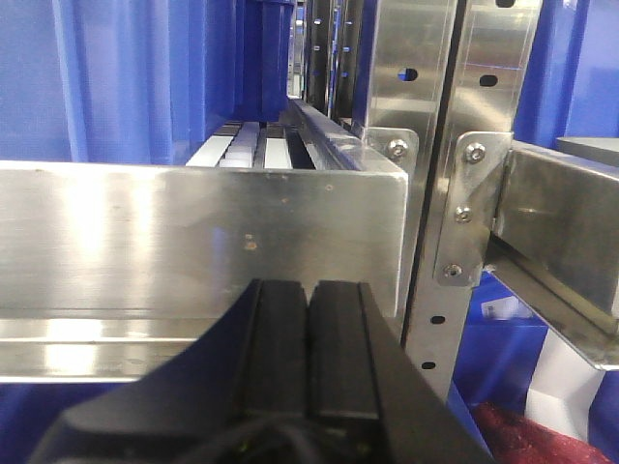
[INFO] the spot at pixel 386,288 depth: 9.0 in
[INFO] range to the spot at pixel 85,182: 7.9 in
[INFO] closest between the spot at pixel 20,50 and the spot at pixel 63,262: the spot at pixel 63,262
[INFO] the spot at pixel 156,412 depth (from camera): 2.5 in
